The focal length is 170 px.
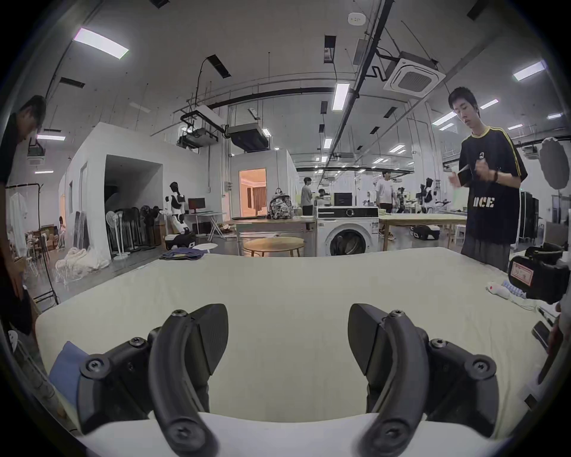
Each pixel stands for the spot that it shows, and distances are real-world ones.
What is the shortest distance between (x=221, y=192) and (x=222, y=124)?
2.53 metres

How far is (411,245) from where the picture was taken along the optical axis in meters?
3.48

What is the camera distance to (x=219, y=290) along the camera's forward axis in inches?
23.13

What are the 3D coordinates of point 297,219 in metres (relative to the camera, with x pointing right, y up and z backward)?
(0.118, 0.097, -1.689)

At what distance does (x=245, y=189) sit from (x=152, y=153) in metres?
3.95

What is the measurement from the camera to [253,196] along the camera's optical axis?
685.2 cm

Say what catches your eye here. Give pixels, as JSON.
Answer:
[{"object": "light blue cloth", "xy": [66, 368]}]

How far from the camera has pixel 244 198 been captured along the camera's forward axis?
6.83 metres

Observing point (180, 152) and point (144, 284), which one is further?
point (180, 152)

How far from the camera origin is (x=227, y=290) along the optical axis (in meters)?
0.60

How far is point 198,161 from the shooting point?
5516mm

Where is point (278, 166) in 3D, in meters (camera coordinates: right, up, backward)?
(-0.269, 2.405, -6.281)

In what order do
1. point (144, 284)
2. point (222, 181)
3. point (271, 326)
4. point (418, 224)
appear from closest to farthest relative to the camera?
point (271, 326), point (144, 284), point (418, 224), point (222, 181)

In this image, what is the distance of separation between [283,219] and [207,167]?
5.51m

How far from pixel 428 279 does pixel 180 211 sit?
4.17m

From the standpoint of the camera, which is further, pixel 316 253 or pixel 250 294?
pixel 316 253

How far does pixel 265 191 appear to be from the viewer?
657.1 centimetres

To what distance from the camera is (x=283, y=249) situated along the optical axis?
67.49 inches
